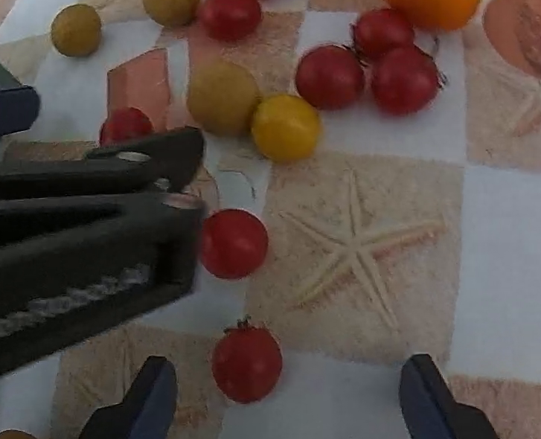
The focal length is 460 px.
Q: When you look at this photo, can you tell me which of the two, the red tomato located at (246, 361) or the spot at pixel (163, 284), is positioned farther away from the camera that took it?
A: I think the red tomato located at (246, 361).
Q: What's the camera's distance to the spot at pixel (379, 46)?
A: Looks like 0.146 metres.
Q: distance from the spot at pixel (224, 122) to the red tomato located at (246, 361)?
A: Best guess: 0.077 metres.
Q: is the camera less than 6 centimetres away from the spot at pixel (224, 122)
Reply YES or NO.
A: NO
